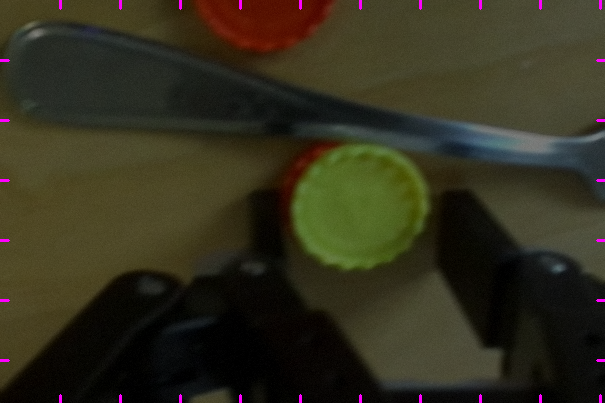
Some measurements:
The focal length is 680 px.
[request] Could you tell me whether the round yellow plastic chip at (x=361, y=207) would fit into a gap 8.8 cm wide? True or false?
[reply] true
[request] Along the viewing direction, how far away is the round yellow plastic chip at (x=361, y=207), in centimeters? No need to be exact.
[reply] 16 cm
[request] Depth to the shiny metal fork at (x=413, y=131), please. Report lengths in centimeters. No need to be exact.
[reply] 15 cm
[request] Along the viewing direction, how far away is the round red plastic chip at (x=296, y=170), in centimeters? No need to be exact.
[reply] 16 cm
